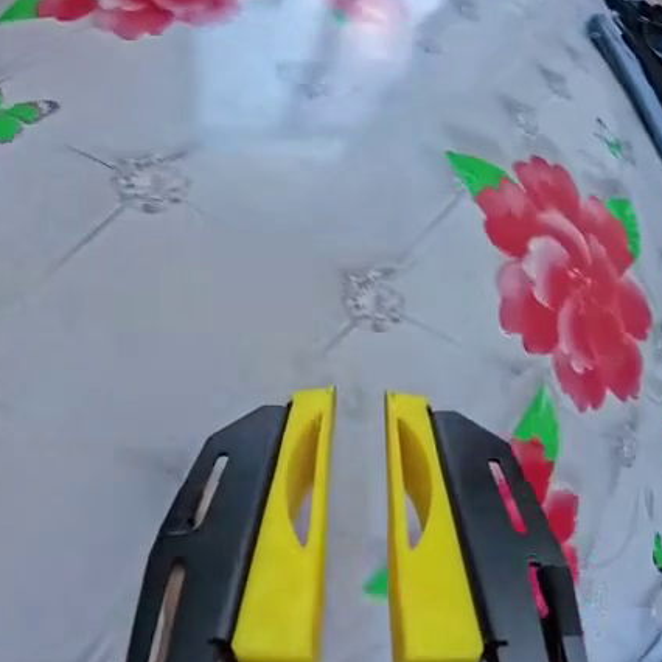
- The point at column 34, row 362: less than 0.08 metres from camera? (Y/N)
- N.
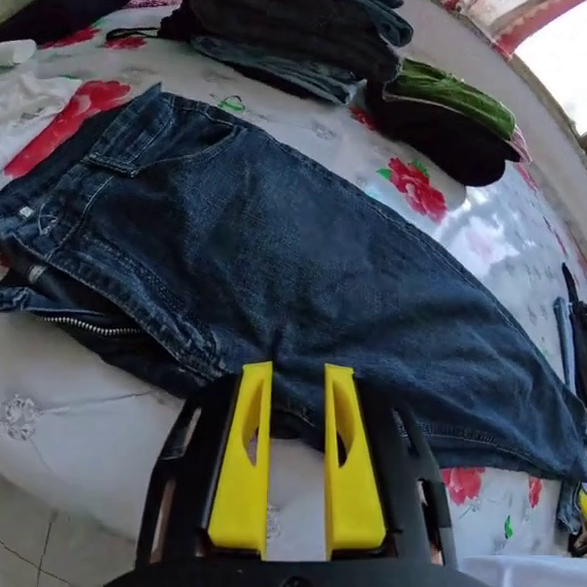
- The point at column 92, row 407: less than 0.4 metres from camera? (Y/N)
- Y.
